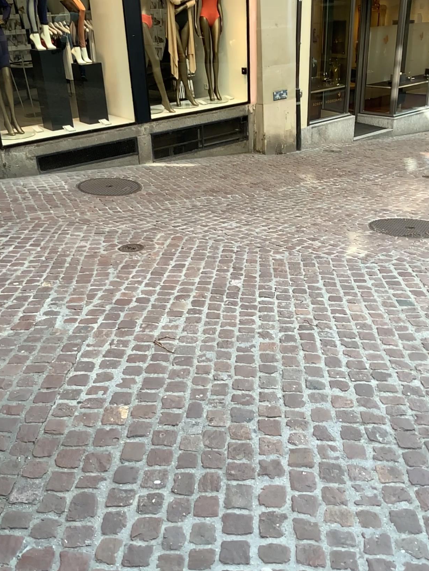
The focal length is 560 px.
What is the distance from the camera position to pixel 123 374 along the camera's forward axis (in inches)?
102

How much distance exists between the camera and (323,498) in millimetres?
1911

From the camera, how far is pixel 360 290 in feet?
11.5

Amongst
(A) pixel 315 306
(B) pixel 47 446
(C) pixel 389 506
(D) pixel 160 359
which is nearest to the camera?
(C) pixel 389 506

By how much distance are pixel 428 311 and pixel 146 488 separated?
6.55 ft

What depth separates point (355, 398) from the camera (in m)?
2.43

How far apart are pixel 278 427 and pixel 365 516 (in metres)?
0.51

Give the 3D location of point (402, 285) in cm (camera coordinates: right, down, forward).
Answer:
(121, 0, 357)

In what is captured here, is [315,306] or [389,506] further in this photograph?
[315,306]

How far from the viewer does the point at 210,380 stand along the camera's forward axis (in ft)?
8.38

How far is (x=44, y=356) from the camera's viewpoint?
2.72 metres

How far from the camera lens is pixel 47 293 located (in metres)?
3.41

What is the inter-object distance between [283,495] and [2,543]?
921 millimetres

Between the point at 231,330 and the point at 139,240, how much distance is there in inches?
65.6

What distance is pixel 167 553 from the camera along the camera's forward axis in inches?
68.3

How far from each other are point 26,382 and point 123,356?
460mm

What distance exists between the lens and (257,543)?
1.75m

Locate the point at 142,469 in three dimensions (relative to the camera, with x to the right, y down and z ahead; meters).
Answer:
(-0.26, 0.67, 2.04)

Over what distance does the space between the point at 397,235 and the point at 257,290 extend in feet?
5.48

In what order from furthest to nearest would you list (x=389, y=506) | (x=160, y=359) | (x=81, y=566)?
(x=160, y=359), (x=389, y=506), (x=81, y=566)

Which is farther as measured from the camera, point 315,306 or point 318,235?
point 318,235

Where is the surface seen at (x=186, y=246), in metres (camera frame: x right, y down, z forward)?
(-0.21, -0.30, 4.28)
